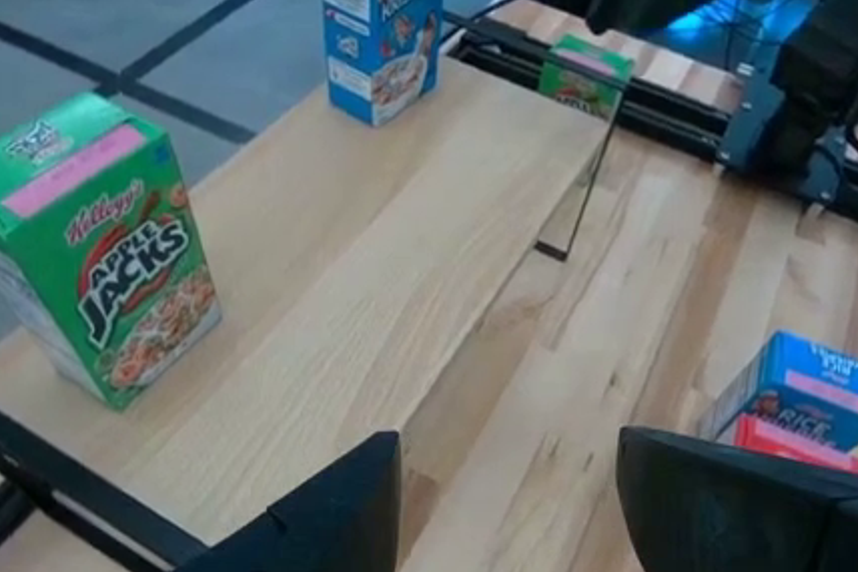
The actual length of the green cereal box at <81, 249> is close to 124 millimeters.
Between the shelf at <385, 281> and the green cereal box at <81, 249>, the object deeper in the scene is the shelf.
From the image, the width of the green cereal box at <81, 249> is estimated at 83 millimeters.
